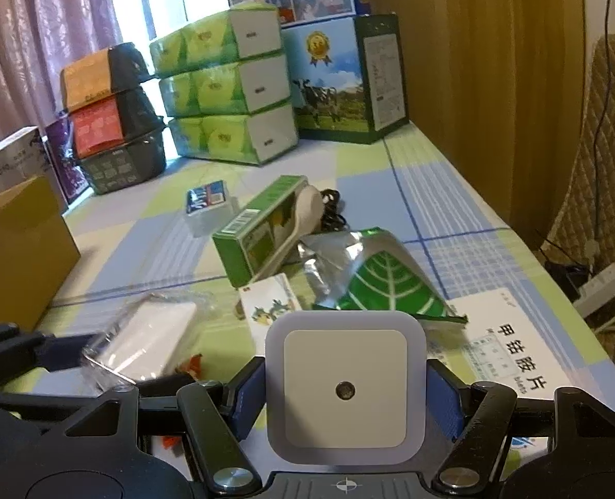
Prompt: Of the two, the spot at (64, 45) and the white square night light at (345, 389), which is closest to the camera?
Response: the white square night light at (345, 389)

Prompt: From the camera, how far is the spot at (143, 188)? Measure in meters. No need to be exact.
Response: 0.64 m

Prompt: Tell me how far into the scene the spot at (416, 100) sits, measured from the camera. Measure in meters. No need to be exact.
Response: 0.71 m

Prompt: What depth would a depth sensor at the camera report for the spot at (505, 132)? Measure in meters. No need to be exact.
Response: 0.74 m

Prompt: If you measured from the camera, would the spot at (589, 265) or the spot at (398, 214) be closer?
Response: the spot at (398, 214)

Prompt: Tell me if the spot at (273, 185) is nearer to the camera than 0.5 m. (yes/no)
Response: yes

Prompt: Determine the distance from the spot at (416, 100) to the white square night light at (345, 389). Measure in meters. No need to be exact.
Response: 0.71 m

